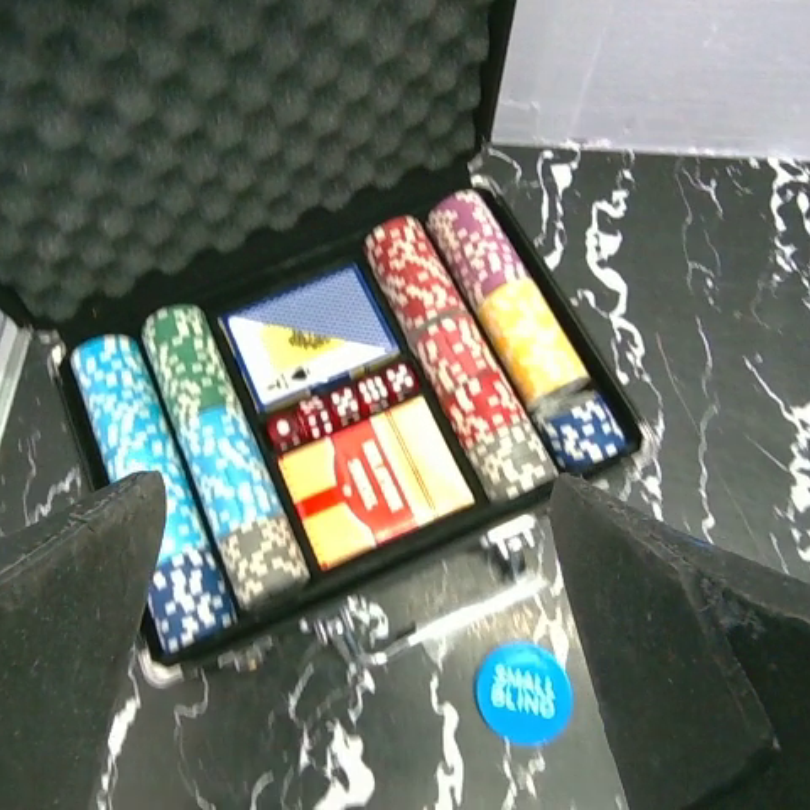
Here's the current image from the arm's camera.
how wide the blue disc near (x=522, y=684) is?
5.0 centimetres.
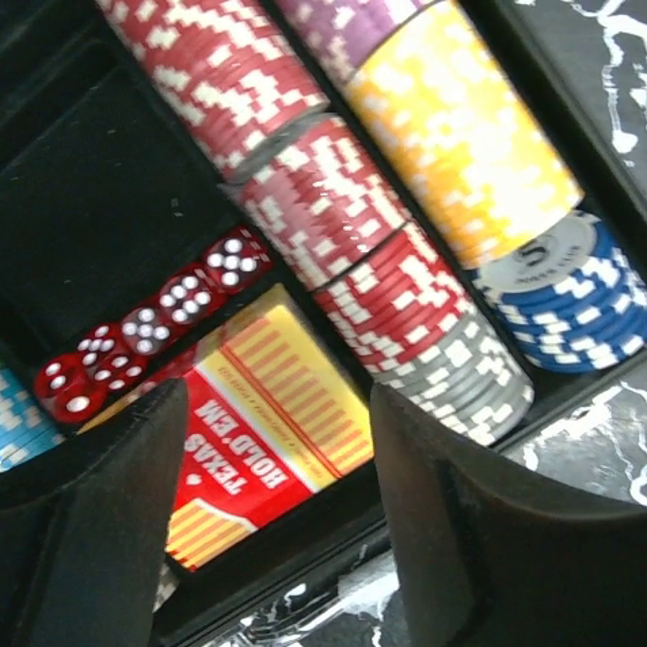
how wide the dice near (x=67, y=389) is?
1.8 centimetres.
